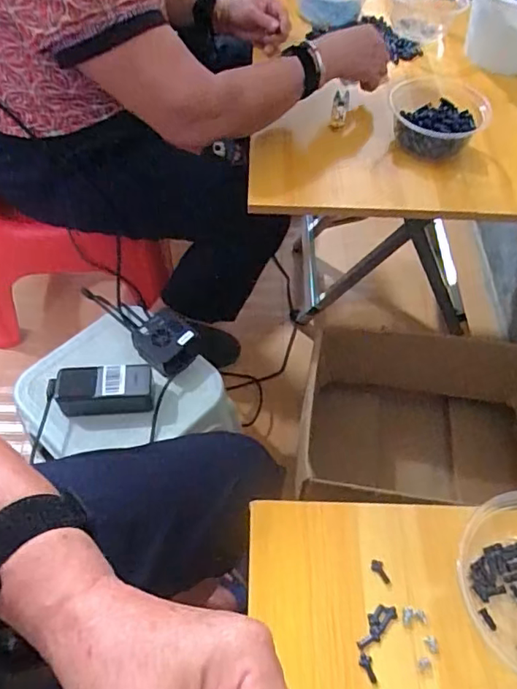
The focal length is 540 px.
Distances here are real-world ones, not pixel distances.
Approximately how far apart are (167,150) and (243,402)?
1.706 ft

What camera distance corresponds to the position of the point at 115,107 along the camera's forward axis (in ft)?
2.545

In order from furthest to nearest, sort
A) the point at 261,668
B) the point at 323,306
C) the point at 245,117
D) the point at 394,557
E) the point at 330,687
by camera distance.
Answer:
1. the point at 323,306
2. the point at 245,117
3. the point at 394,557
4. the point at 330,687
5. the point at 261,668

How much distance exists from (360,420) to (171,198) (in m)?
0.559

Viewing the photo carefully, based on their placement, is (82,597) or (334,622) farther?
(334,622)

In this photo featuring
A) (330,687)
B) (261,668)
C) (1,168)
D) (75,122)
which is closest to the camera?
(261,668)

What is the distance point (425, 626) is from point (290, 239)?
3.549 feet

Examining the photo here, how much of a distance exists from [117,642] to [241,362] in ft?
3.160

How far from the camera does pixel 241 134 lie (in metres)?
0.751

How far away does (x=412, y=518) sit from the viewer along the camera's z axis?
18.61 inches

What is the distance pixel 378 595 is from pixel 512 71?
0.872 metres

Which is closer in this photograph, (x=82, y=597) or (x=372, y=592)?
(x=82, y=597)

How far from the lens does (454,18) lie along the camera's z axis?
0.955 meters

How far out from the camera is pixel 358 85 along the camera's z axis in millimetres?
863

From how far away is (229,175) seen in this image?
85.7cm

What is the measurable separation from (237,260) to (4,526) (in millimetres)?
790

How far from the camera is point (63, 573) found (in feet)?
0.804

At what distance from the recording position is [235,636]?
0.225 metres

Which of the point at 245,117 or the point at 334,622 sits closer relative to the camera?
the point at 334,622

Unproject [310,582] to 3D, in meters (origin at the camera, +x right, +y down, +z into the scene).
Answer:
(0.043, 0.195, 0.443)

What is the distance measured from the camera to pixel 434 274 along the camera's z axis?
1213 mm

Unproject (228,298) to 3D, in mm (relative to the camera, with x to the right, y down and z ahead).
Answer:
(-59, -90, 1056)

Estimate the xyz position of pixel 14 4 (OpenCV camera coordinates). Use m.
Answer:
(-0.296, -0.414, 0.658)
